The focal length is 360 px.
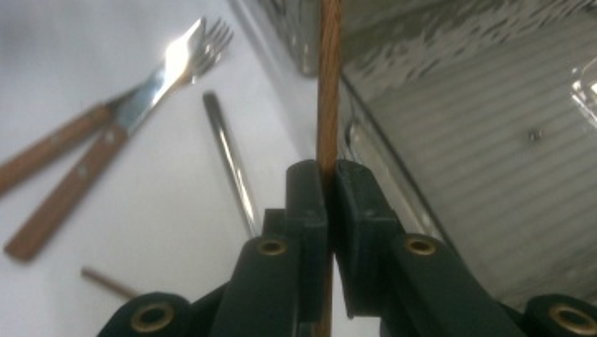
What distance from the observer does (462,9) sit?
0.21 m

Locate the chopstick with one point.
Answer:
(328, 66)

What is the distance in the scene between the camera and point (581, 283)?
0.21 metres

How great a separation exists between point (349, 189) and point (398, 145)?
0.17 m

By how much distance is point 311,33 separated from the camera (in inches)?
8.76

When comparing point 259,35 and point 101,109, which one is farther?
point 259,35

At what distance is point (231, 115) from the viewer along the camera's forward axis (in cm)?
25.3

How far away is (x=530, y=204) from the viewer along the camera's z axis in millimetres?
230

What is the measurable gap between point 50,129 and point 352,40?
0.22m

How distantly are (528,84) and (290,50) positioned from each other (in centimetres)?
17.8

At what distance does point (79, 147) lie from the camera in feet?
0.80

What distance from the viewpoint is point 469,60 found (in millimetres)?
270

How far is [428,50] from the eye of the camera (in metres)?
0.23

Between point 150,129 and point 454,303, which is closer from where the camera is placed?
point 454,303

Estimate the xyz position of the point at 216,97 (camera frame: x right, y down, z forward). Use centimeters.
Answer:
(-6.0, -5.1, 25.8)

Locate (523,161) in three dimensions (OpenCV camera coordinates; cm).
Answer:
(15.1, -0.4, 24.1)

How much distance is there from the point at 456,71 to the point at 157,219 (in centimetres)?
23.6

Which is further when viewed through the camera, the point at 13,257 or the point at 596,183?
the point at 596,183
